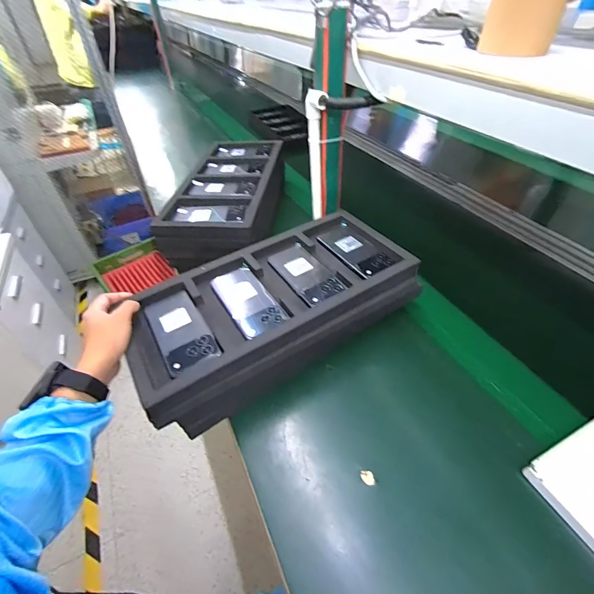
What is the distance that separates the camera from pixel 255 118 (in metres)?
1.535

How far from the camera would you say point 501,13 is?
40.5cm

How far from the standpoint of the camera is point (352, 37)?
1.779 ft

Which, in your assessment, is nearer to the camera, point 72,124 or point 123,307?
point 123,307

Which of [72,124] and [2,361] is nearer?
[2,361]

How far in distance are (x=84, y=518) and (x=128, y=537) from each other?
0.192 meters

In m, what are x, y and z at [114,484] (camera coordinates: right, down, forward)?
(-0.653, 0.671, 1.193)

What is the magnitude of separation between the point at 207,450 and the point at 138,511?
27.7cm

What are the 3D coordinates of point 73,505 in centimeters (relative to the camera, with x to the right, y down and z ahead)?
(-26.2, 24.4, 39.1)

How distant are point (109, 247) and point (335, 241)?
2.166 m

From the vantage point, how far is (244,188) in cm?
83.1

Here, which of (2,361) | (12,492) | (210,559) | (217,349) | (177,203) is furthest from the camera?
(2,361)

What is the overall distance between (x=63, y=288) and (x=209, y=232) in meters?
1.616

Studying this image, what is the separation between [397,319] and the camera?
637mm

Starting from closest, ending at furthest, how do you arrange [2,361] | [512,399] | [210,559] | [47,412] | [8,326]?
[47,412], [512,399], [210,559], [8,326], [2,361]

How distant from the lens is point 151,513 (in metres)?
1.108

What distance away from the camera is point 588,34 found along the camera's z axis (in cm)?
48.1

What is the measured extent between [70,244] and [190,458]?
174.2 centimetres

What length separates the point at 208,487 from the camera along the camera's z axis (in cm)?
114.3

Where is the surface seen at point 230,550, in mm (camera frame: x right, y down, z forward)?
(-202, 765, 1005)

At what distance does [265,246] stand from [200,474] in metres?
0.942

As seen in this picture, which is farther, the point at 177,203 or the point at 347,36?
the point at 177,203

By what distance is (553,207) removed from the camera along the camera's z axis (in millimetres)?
1228
